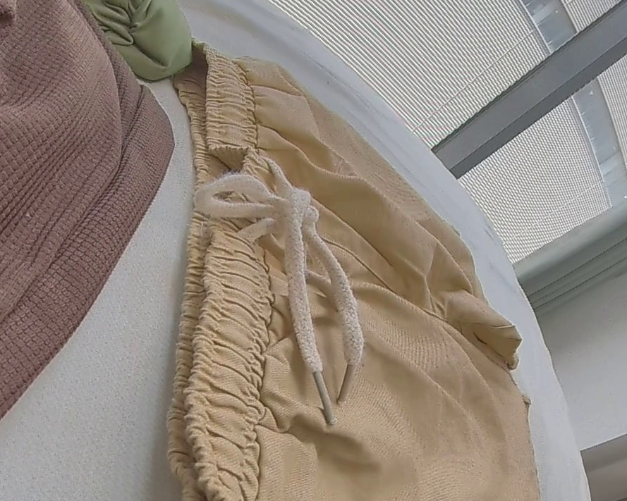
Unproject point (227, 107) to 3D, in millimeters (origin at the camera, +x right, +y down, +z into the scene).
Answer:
(-45, -83, 206)

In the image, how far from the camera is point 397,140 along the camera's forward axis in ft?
2.574

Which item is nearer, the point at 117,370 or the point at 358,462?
the point at 117,370

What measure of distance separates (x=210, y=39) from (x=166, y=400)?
35.7 centimetres

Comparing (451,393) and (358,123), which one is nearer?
(451,393)

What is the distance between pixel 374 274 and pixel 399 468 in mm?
121

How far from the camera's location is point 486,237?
111.7cm

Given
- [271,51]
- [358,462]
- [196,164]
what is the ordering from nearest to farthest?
[358,462] < [196,164] < [271,51]

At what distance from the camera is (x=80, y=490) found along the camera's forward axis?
0.215 ft

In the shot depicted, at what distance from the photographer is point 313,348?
0.133 m

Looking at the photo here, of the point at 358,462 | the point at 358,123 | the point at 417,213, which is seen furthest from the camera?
the point at 358,123

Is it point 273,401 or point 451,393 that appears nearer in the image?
point 273,401

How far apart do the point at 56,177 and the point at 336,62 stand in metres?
0.899

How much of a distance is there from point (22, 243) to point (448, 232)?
367 millimetres

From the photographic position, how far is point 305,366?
0.431 feet

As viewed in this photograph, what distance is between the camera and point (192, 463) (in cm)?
7.8

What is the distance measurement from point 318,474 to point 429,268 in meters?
0.199

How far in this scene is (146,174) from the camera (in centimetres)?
14.6

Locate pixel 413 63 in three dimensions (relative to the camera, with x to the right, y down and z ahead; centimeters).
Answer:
(37.2, -66.5, 130.3)

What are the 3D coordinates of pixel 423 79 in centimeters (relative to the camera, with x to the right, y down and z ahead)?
(41.6, -62.6, 135.0)

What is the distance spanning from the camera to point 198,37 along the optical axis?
0.324m

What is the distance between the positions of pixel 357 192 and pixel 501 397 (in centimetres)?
26.6

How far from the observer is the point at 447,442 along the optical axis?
211 mm
